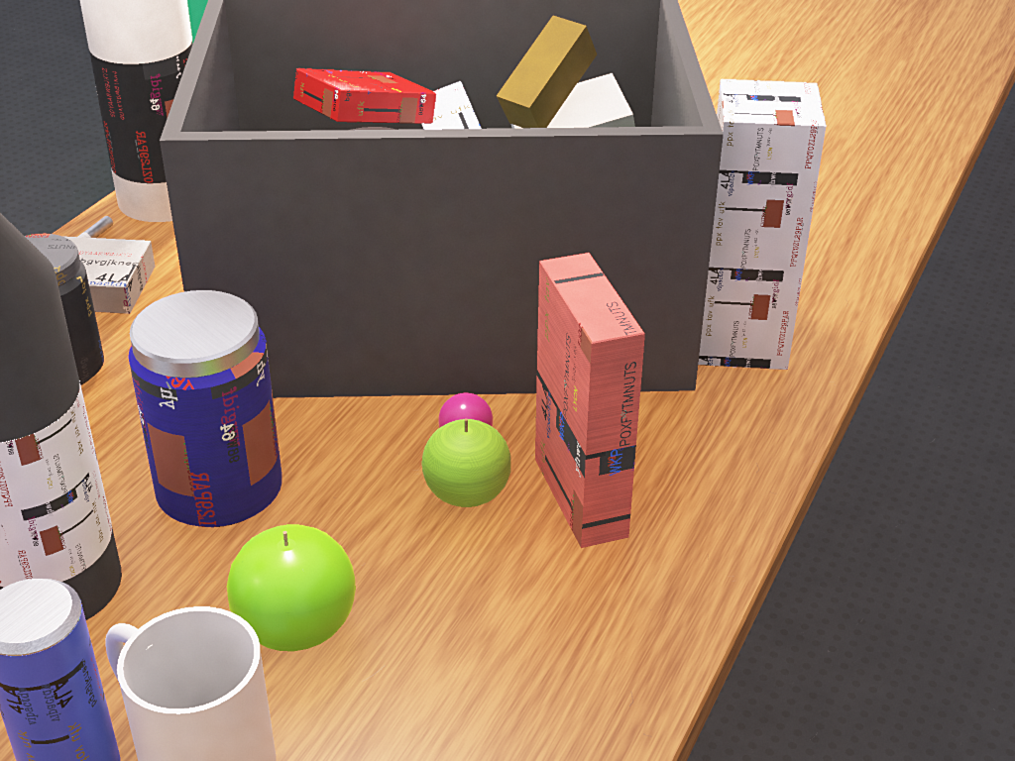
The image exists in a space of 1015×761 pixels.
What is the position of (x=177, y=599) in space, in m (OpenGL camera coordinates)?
(-0.213, -0.142, -0.906)

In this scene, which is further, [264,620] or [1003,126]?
[1003,126]

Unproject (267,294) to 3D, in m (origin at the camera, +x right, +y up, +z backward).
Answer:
(-0.174, 0.062, -1.018)

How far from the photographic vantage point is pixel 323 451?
40.37 inches

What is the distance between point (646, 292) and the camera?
102.9cm

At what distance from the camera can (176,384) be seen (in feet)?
2.893

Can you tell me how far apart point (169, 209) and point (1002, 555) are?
123.1 cm

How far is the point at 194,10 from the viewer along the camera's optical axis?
2827 mm

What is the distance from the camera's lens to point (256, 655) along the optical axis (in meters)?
0.748

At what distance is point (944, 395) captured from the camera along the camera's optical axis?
219.1cm

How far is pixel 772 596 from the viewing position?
1845 mm

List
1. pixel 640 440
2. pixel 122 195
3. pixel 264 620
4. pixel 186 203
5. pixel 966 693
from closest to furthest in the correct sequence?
pixel 264 620 → pixel 186 203 → pixel 640 440 → pixel 122 195 → pixel 966 693

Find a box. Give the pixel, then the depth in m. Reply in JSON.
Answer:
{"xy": [587, 397], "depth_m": 0.870}

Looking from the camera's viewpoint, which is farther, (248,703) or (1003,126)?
(1003,126)

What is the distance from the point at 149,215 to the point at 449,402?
0.424 meters

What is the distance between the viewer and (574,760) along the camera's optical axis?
80.7 cm

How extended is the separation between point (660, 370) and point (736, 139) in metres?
0.187

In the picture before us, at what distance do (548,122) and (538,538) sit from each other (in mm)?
345
